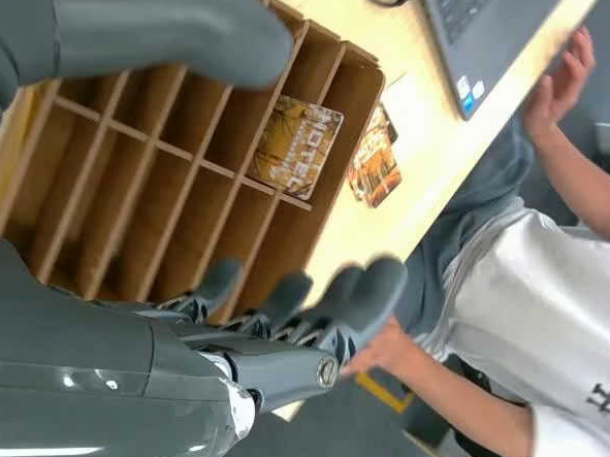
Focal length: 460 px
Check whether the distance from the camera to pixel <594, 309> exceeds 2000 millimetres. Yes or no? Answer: no
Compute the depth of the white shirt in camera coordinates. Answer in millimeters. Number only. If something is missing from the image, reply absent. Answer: 812
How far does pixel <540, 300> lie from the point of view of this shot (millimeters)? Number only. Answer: 860
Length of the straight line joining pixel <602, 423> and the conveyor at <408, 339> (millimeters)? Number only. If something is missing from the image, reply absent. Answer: absent
